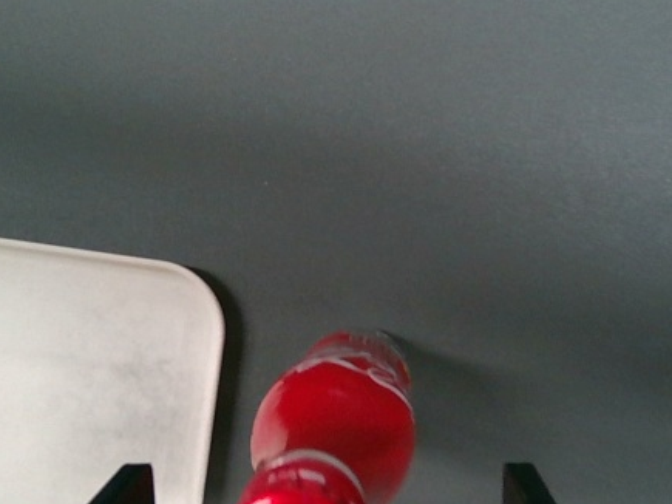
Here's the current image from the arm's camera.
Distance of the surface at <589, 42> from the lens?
Somewhere near 28.8cm.

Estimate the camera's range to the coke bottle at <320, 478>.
Around 12.0cm.

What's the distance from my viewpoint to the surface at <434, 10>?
Roughly 29.4cm from the viewpoint.

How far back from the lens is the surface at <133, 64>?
Depth: 30.6cm.

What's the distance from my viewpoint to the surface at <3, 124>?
About 31.1cm from the camera.

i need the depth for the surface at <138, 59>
It's 30.6cm away.

